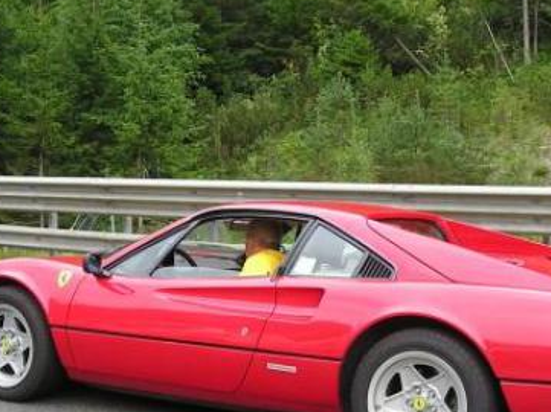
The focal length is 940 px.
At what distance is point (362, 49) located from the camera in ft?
113

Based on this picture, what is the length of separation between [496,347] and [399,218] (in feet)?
3.62

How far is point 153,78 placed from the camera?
27282 mm

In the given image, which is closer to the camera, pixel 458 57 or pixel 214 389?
pixel 214 389

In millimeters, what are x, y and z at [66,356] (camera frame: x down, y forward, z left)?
(795, 4974, 1106)

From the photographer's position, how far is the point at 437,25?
120 feet

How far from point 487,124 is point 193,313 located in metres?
17.8

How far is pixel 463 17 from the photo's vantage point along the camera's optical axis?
37.8 meters

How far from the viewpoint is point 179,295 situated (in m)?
4.68

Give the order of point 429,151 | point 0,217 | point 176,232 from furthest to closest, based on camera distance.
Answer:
point 0,217, point 429,151, point 176,232

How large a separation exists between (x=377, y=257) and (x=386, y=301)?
27 centimetres

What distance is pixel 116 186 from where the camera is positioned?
10921mm

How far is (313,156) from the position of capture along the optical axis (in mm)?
19426

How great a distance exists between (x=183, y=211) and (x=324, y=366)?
20.7ft

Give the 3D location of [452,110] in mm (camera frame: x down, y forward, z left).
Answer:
(-2289, 22839, -4264)

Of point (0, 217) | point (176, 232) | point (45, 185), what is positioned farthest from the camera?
point (0, 217)

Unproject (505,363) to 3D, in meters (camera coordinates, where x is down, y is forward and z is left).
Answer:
(0.64, 3.76, -0.93)

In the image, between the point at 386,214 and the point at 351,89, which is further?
the point at 351,89

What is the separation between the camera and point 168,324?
4.62 m

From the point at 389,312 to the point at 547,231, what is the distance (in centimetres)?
453

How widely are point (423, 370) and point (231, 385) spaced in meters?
0.96

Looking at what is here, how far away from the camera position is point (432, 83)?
88.6 ft

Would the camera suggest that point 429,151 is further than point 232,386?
Yes
